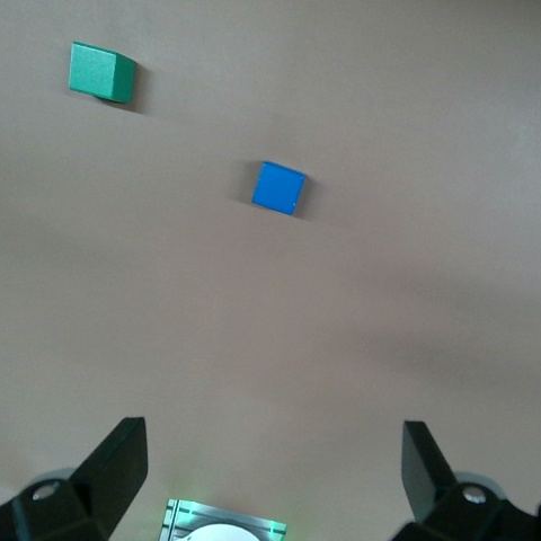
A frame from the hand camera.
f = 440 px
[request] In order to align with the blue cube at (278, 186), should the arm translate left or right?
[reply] left
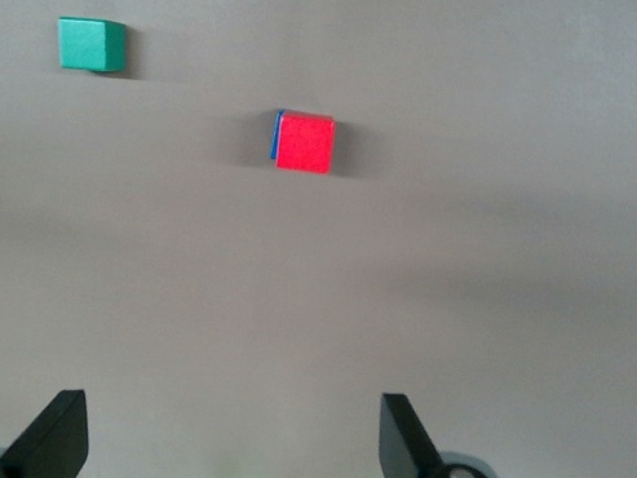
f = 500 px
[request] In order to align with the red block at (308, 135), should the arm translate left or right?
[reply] right
